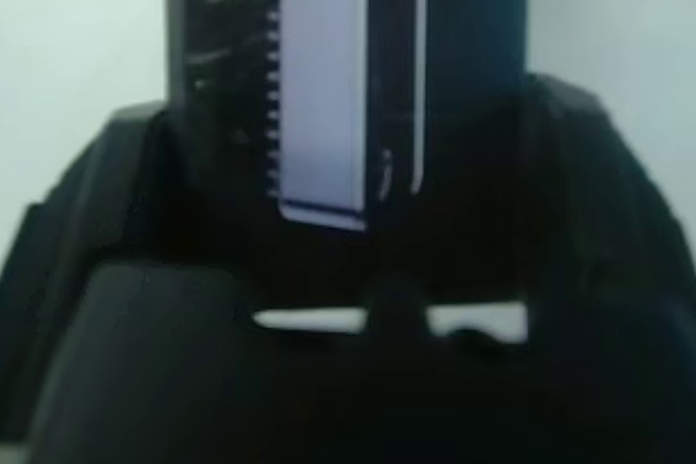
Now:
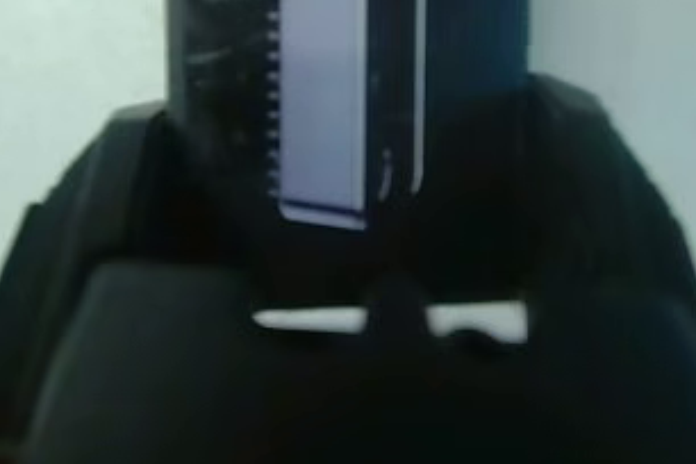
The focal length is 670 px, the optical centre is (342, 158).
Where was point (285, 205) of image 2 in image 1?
moved
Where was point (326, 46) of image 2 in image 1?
moved
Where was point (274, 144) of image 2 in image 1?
moved
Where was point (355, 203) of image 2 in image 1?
moved
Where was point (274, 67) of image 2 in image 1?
moved
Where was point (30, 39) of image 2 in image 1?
out of view
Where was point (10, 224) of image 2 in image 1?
out of view
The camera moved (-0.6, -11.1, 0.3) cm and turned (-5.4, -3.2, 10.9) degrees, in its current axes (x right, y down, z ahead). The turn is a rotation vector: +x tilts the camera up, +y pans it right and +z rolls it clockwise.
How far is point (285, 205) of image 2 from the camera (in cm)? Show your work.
Same point in image 1: it moved, so can't triangulate
Estimated depth: about 9.9 cm
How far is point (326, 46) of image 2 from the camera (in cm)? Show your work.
Same point in image 1: it moved, so can't triangulate
Estimated depth: about 9.5 cm
